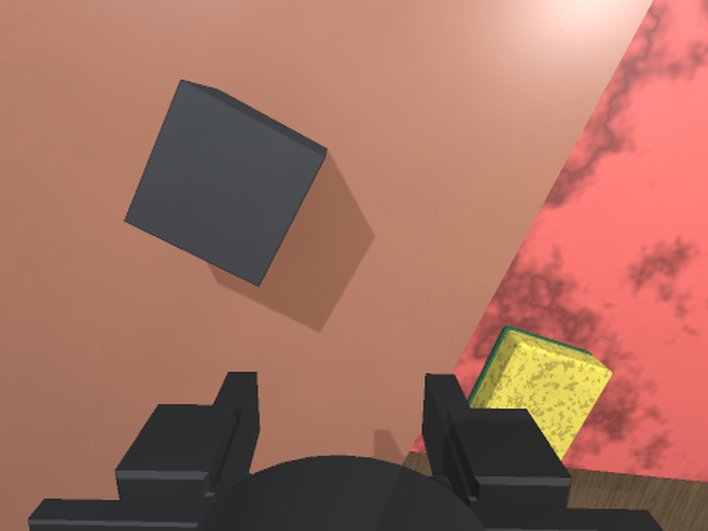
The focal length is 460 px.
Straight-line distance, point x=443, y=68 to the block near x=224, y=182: 12.6 cm.
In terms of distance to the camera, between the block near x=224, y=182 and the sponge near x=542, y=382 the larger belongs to the sponge.
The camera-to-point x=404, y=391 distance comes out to 28.7 cm.
